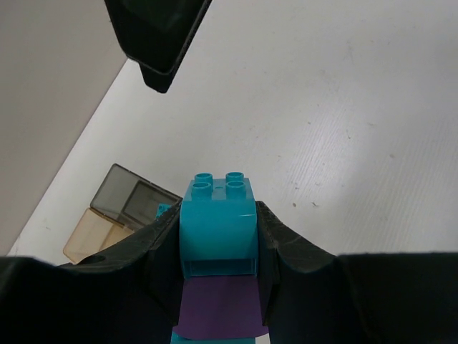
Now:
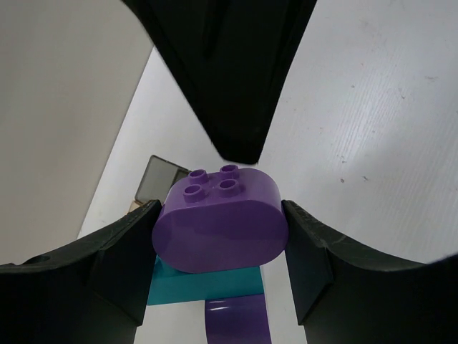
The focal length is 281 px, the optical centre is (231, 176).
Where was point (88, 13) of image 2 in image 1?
[65, 16]
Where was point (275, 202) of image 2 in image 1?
moved
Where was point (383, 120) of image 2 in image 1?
[332, 155]
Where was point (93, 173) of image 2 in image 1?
[44, 177]
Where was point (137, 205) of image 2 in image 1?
[92, 212]
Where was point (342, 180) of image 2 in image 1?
[294, 205]
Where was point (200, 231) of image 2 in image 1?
moved
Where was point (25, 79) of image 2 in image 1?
out of view
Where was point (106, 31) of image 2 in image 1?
[81, 38]
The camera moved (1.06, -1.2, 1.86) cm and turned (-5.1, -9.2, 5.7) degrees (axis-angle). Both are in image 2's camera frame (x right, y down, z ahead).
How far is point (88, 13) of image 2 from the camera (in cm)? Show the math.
Same point in image 1: (65, 16)
Lens distortion: small
With the camera's turn undone = (65, 16) rotated by (5.1, 9.2, -5.7) degrees = (99, 11)
Disparity in x = 99 − 88 = 11 px
Pixels from centre = 99 − 231 = -132 px
Depth = (focal length × move right − pixels from centre × move ahead) ÷ disparity = (281 × 1.06 − (-132) × 1.86) ÷ 11 = (297.86 − (-245.52)) ÷ 11 = 543.38 ÷ 11 = 49.4 cm
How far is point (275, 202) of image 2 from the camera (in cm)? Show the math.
Same point in image 1: it moved, so can't triangulate
Depth ≈ 12.0 cm
